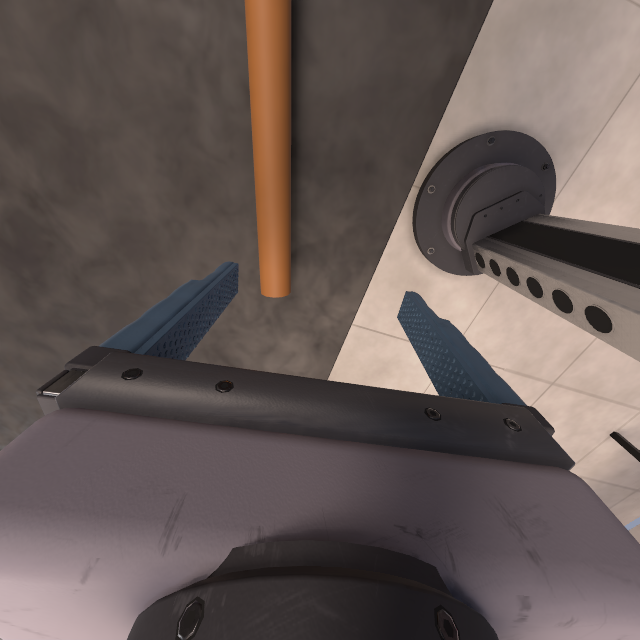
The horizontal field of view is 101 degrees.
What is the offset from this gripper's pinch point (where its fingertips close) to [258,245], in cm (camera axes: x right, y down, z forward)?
(-6.0, -4.9, 4.5)

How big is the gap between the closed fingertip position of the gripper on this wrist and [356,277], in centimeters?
9.4

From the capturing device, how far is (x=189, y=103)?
22.0cm

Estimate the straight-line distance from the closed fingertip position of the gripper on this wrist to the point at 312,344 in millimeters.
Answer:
135

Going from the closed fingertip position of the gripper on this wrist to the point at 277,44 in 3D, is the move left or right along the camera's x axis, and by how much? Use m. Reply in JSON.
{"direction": "left", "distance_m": 0.030}

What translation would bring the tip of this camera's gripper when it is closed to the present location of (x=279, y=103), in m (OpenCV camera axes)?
(-0.031, -0.139, -0.010)

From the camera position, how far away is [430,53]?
0.205m

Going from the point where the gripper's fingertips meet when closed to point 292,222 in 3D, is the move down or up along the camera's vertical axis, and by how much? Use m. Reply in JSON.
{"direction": "up", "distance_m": 0.075}

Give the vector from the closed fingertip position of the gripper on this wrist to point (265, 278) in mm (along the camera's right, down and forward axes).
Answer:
(-55, -18, 52)

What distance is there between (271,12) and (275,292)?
0.648 feet

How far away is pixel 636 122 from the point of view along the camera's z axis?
2.822 feet

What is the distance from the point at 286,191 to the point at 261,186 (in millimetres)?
21

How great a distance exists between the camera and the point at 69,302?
30.6 centimetres

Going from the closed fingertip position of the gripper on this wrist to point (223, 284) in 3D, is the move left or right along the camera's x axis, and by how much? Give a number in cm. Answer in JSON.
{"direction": "left", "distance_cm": 6.3}

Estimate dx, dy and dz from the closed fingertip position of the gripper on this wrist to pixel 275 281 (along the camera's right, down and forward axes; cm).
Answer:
(-4.5, -1.5, 5.2)

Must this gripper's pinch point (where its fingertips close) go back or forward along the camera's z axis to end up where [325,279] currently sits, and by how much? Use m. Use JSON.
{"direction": "forward", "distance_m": 0.084}

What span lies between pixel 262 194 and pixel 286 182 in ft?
0.075

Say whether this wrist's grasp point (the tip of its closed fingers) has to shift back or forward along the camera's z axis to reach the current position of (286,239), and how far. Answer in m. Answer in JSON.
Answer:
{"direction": "forward", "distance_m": 0.039}

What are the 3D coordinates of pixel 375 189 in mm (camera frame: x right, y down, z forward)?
(52, -123, 249)

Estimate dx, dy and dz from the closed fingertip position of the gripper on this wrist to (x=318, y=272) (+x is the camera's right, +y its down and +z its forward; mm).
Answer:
(-3, -29, 80)
